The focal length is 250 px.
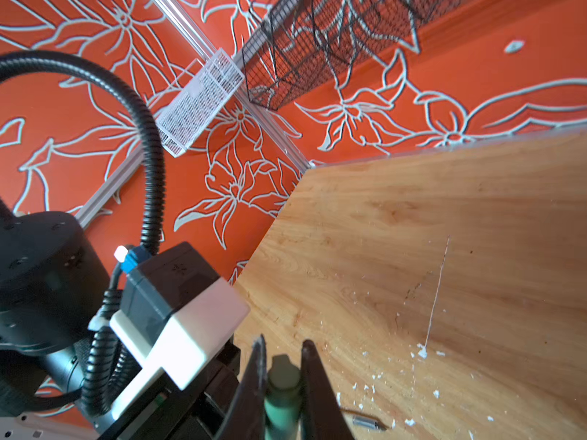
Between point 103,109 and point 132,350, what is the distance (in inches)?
28.10

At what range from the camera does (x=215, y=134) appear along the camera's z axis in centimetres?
75.9

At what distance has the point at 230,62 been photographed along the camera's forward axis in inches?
24.56

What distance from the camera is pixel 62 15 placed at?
540mm

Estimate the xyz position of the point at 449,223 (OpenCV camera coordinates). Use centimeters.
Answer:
(25.7, 0.5, 41.8)

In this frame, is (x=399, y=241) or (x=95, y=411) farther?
(x=399, y=241)

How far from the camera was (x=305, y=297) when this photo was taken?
1.769ft

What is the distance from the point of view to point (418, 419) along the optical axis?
30.2 centimetres

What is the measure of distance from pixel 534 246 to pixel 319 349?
33.9 centimetres

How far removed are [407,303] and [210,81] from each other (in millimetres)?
625

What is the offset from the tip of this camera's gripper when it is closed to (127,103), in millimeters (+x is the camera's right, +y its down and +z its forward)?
(-73, -99, 16)

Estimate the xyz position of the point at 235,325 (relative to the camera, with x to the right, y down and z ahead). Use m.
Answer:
(-0.025, 0.041, 0.103)

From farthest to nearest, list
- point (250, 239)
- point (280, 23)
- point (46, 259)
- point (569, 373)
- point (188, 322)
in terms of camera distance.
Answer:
point (250, 239) > point (280, 23) > point (569, 373) > point (46, 259) > point (188, 322)

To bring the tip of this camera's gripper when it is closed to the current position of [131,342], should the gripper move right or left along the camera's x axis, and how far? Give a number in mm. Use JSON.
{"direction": "left", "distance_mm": 65}

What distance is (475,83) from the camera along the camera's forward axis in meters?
0.425

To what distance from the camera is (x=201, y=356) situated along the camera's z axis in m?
0.090

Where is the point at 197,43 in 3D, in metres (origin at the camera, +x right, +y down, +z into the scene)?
(-0.280, -0.481, 0.693)

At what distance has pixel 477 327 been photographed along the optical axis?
12.42 inches

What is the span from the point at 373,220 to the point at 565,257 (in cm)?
28.0

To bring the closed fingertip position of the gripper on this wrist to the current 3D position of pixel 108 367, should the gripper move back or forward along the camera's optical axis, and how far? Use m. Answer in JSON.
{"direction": "forward", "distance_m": 0.025}

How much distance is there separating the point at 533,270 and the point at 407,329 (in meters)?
0.165

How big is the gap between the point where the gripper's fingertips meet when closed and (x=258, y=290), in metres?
0.593

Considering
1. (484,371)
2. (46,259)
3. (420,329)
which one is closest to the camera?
(46,259)

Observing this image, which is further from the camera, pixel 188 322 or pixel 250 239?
pixel 250 239

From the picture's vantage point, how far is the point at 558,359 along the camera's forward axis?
25.9cm

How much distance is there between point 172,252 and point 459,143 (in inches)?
23.64
